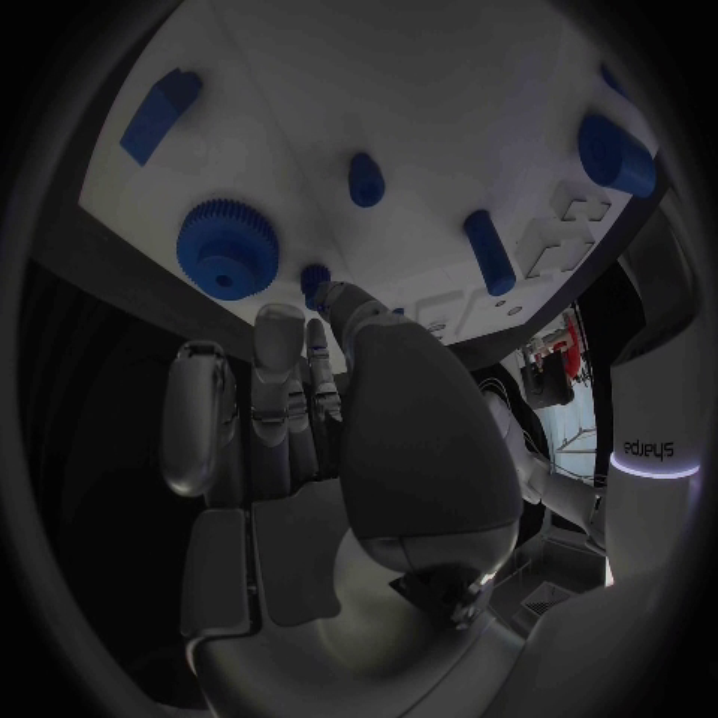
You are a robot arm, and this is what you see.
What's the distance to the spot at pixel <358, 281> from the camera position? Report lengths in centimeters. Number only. 13.9
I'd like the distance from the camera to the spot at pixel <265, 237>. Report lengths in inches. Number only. 3.6
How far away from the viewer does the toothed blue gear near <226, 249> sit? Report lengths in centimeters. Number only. 8.4
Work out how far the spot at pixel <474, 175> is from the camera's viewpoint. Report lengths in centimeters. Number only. 7.0
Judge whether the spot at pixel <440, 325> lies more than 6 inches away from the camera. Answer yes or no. Yes.
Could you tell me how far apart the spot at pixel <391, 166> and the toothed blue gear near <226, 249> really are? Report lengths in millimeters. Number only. 85
